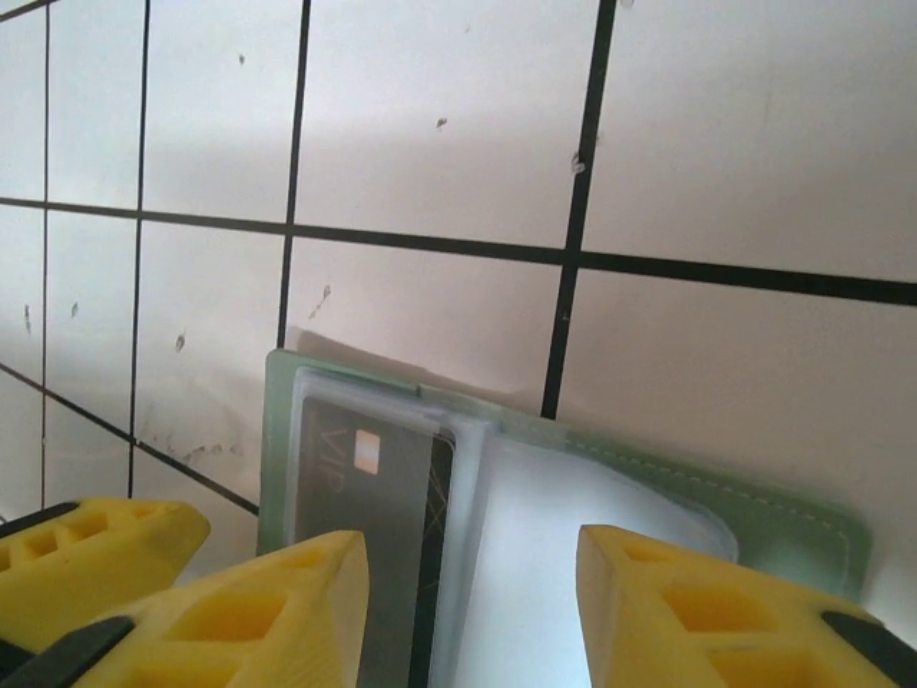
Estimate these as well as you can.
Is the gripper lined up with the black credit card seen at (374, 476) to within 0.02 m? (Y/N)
N
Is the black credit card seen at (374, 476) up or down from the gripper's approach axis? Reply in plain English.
In the end effector's frame, the vertical direction toward the black credit card seen at (374, 476) is down.
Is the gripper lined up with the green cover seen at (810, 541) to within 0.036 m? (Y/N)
N
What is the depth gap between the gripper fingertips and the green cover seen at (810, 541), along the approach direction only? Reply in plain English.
The green cover seen at (810, 541) lies ahead of the gripper tips, along the gripper axis, by 1.0 cm.
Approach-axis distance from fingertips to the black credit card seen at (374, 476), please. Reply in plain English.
Depth-wise, along the approach, the black credit card seen at (374, 476) lies in front of the fingers by 5.8 cm.
